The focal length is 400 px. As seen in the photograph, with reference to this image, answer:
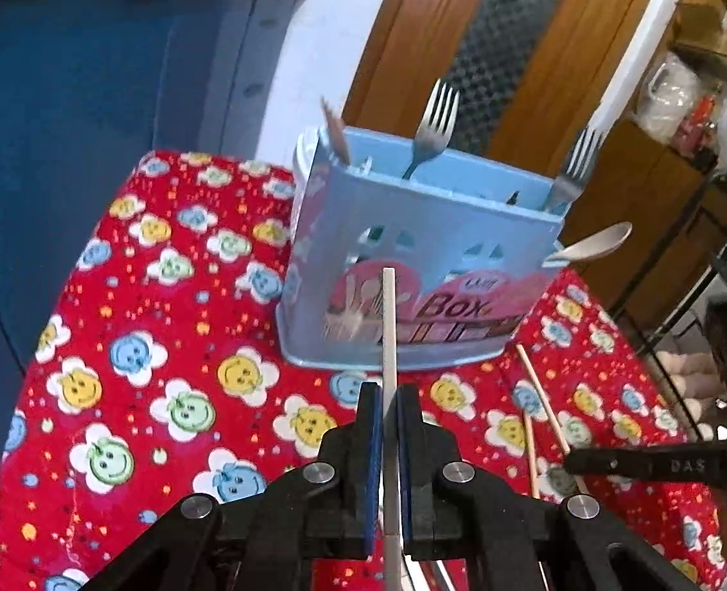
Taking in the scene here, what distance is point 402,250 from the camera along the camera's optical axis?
20.7 centimetres

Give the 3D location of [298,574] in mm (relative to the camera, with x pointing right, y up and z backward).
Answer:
(-12, -47, -55)

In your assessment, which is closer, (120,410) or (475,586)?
(475,586)

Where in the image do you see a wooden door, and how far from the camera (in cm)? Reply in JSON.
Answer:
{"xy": [517, 0], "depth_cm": 101.1}

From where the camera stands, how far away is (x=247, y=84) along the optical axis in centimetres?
109.1

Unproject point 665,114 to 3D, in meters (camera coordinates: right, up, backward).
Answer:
(0.950, 0.582, -0.894)

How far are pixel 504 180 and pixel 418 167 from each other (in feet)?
0.237

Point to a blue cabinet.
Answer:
(47,108)

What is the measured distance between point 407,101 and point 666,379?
1.234 meters

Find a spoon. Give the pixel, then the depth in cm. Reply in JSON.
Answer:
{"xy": [593, 240], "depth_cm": 26.2}

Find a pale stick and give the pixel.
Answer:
(388, 327)

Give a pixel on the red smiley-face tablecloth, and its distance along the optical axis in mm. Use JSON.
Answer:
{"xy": [176, 365], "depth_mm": 230}

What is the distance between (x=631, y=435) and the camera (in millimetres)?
294

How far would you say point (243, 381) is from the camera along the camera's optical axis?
24.0 cm

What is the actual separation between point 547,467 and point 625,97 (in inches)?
56.98

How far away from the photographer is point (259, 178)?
1.404 feet

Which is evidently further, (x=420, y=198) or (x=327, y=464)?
(x=420, y=198)

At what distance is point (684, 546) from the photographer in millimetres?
204

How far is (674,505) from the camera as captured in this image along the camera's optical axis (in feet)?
0.778

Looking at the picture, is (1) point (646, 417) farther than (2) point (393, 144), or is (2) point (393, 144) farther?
(1) point (646, 417)

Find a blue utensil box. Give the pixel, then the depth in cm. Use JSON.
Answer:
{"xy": [419, 263], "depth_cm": 21.4}

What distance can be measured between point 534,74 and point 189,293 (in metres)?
1.413

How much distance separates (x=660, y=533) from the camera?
21.4 centimetres
